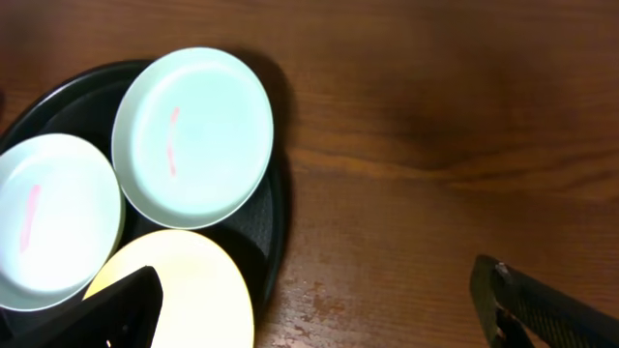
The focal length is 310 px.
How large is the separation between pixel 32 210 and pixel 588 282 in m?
0.573

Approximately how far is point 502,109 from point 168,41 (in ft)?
1.281

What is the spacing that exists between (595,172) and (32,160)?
598 millimetres

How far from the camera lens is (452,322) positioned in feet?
0.932

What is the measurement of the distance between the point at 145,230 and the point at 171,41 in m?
0.231

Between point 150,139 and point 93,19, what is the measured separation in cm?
20.5

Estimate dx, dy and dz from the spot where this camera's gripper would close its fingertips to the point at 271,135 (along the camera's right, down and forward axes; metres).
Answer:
(-0.034, -0.070, 0.205)

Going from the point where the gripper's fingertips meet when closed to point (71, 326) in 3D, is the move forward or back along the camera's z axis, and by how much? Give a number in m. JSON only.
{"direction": "back", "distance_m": 0.033}

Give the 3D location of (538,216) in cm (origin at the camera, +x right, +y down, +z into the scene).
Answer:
(21.9, 4.1, 29.3)

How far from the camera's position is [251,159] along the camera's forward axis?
0.317 m

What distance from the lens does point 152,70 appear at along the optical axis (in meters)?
0.336

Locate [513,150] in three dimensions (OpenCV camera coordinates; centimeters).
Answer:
(20.5, -2.2, 30.9)

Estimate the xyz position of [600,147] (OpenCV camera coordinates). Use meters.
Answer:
(0.283, -0.024, 0.300)

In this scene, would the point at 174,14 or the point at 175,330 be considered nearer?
the point at 175,330

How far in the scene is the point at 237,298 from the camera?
29.1 cm

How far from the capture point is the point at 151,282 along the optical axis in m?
0.091

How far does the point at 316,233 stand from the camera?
0.316 m

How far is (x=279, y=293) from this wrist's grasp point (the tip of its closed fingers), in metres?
0.230

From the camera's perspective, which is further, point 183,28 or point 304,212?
point 183,28

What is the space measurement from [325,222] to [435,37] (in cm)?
23.7

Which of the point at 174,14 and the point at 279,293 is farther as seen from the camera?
the point at 174,14

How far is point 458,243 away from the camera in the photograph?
0.975 feet

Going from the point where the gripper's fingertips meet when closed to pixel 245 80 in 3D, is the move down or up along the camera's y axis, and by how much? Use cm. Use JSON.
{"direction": "up", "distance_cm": 12.8}

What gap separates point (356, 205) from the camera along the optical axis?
0.317 meters

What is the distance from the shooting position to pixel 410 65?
0.342 metres
